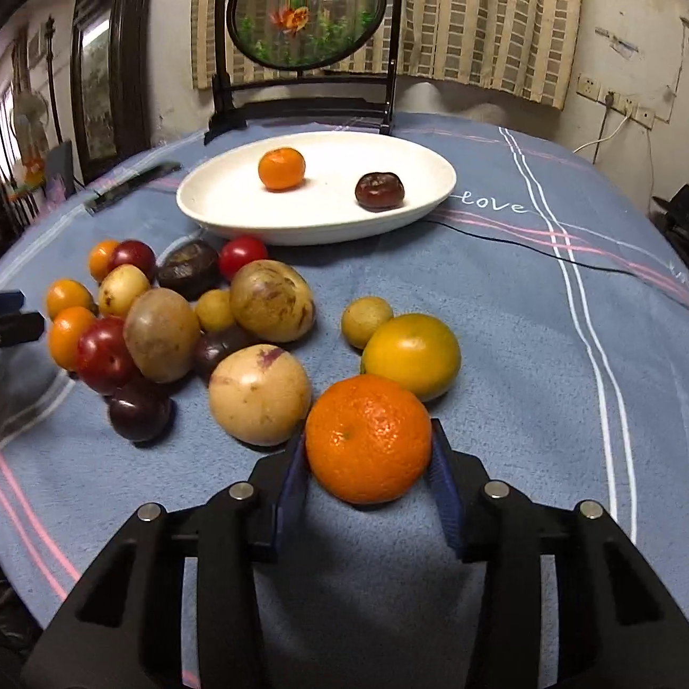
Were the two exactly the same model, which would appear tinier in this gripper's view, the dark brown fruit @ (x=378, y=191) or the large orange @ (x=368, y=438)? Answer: The dark brown fruit.
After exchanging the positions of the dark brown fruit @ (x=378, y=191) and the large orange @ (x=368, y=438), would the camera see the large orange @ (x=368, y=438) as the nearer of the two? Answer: No.
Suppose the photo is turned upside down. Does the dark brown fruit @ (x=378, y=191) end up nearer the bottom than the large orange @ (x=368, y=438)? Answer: Yes.
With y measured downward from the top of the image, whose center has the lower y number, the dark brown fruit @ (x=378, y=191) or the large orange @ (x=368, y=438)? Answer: The dark brown fruit.
